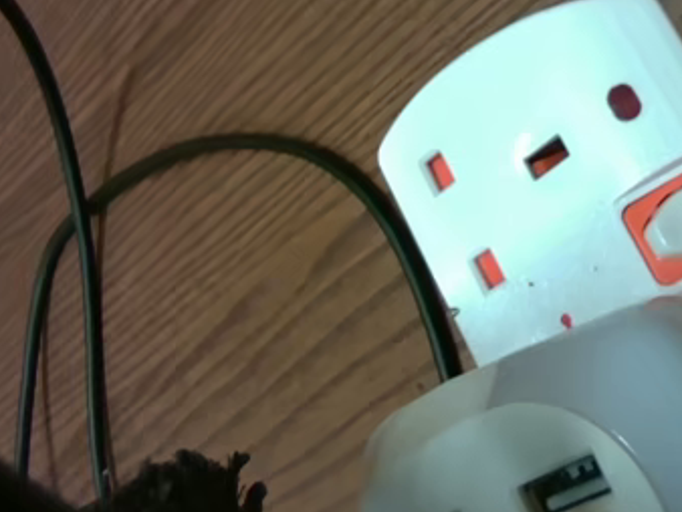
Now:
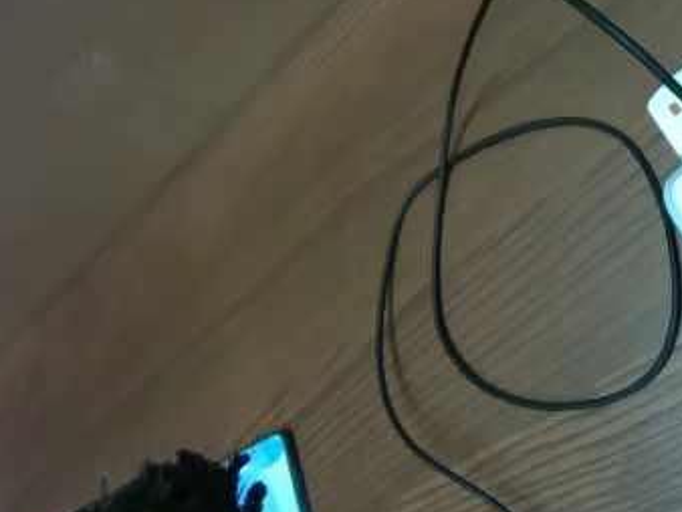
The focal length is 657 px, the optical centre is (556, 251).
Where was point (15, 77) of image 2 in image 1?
out of view
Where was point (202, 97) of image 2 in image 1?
out of view
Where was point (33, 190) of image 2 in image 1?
out of view
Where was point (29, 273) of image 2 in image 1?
out of view
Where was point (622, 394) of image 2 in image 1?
out of view
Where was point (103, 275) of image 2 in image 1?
out of view
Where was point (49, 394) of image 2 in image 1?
out of view
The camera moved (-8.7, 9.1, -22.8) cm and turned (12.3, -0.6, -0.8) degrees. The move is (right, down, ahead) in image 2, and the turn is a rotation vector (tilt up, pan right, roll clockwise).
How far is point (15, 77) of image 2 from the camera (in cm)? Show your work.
In image 1: out of view, so can't triangulate
Depth by eye ≈ 48.5 cm
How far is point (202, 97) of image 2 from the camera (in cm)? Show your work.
In image 1: out of view, so can't triangulate
Depth by eye ≈ 57.1 cm
